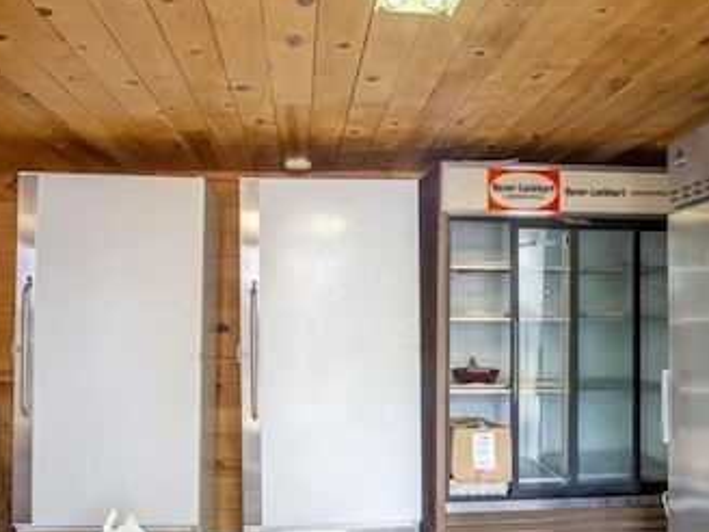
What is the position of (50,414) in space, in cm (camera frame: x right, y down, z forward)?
(-133, 66, 372)

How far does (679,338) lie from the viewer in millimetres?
2852

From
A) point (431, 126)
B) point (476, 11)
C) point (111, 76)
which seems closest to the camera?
point (476, 11)

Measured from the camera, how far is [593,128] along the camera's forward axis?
3.36m

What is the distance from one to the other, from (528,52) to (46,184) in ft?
7.76

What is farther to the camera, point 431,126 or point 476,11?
point 431,126

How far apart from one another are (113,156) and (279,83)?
1.67 metres

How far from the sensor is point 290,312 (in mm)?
3736

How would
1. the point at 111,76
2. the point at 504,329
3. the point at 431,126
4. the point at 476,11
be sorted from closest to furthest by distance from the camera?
1. the point at 476,11
2. the point at 111,76
3. the point at 431,126
4. the point at 504,329

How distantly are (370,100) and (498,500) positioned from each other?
1.92 m

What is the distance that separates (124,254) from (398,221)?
4.12ft

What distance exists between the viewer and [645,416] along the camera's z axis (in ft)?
12.4

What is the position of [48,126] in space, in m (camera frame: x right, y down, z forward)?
(-1.24, -0.57, 3.44)

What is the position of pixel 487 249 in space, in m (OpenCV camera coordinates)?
(0.67, -0.08, 3.95)

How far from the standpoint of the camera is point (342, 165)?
4424 mm

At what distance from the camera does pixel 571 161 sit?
4.15 metres

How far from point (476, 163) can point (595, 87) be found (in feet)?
3.09

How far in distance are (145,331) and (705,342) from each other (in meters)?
2.43

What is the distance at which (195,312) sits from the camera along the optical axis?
3.77 meters

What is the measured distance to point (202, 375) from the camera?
3.82 metres

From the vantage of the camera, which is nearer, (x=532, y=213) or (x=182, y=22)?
(x=182, y=22)

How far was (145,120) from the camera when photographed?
10.9 feet

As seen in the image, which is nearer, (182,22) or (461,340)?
(182,22)
